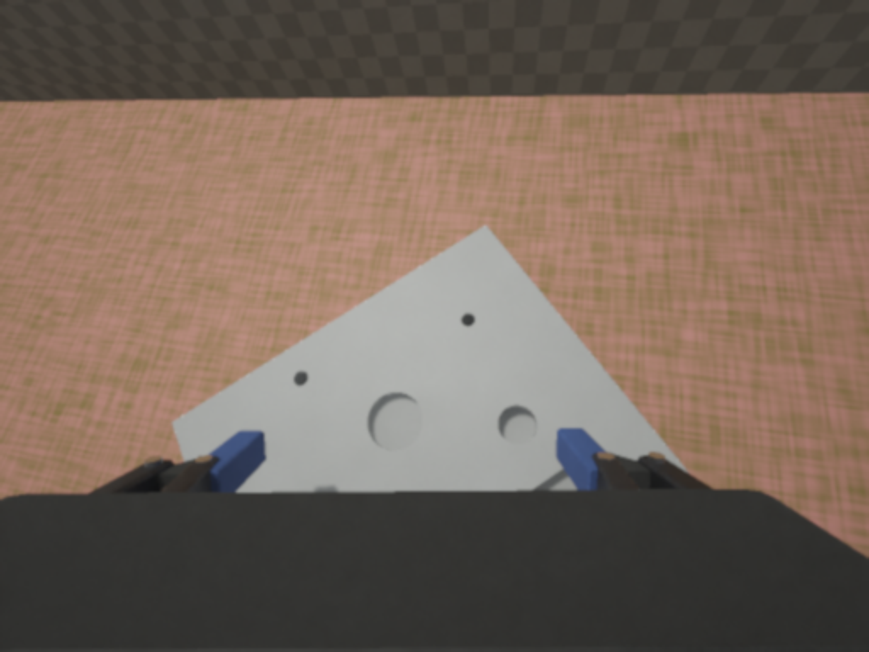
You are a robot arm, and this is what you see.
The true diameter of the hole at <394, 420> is 1.0 inches.
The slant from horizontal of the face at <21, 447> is 0 deg.
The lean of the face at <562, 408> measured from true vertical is 90 deg.
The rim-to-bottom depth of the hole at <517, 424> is 0.3 inches.
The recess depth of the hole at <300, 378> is 0.4 inches.
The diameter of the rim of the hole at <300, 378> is 0.3 inches.
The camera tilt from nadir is 21 deg.
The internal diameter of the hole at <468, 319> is 0.3 inches.
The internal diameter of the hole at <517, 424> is 0.7 inches.
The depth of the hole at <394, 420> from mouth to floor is 0.2 inches.
